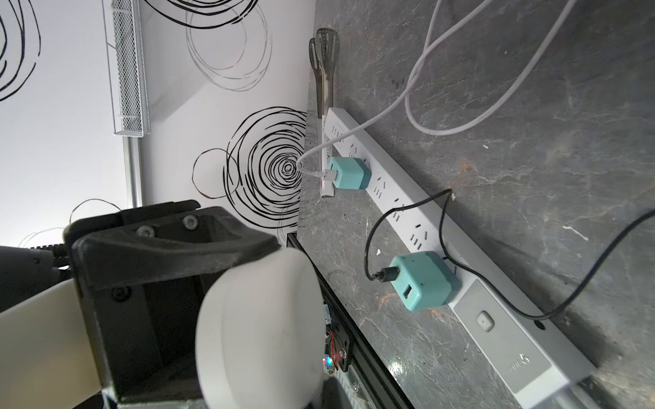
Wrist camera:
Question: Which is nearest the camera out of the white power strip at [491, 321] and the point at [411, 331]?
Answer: the white power strip at [491, 321]

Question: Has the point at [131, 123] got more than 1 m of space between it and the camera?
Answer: No.

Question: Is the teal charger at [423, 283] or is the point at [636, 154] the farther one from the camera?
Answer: The more distant is the teal charger at [423, 283].

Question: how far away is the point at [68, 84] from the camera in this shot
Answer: Depth: 0.535 m.

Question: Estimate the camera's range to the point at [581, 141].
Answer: 0.204 m, roughly.

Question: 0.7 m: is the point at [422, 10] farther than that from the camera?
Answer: No.

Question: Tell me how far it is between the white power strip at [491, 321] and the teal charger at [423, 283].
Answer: Estimated: 0.057 m.

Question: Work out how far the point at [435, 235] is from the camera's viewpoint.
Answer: That's 0.283 m.

